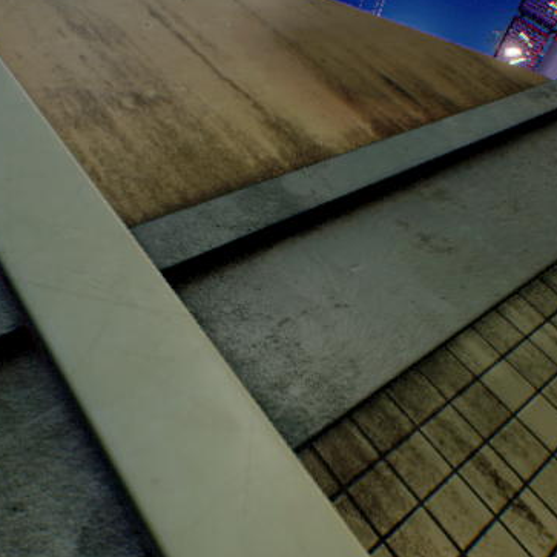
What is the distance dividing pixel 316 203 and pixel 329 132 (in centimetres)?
61

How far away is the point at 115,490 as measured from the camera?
1059 mm

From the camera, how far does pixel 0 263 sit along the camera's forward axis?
3.69 ft

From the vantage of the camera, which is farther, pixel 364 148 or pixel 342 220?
pixel 364 148

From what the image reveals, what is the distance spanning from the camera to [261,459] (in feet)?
3.07

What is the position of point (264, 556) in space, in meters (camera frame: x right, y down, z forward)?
(-0.02, 0.47, 0.83)

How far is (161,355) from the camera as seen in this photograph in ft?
3.42

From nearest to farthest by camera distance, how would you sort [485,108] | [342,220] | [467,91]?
1. [342,220]
2. [485,108]
3. [467,91]

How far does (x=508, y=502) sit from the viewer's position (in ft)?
3.99

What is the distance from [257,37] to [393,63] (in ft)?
2.43

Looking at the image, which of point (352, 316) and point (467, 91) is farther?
point (467, 91)

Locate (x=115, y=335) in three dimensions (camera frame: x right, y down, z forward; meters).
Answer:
(-0.34, 0.12, 1.05)

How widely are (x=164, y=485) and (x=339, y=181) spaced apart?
3.92 ft

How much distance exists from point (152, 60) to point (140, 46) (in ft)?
0.40

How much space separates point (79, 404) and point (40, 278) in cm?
32

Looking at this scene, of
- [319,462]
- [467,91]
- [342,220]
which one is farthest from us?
[467,91]

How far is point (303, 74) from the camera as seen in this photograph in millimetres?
2400

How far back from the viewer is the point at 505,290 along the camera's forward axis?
164 cm

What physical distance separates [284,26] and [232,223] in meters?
1.68

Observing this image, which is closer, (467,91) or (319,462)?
(319,462)

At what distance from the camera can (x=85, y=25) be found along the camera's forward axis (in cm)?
232

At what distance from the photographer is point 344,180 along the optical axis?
5.74ft

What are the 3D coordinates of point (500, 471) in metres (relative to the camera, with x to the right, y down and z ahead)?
(0.59, 0.51, 1.27)
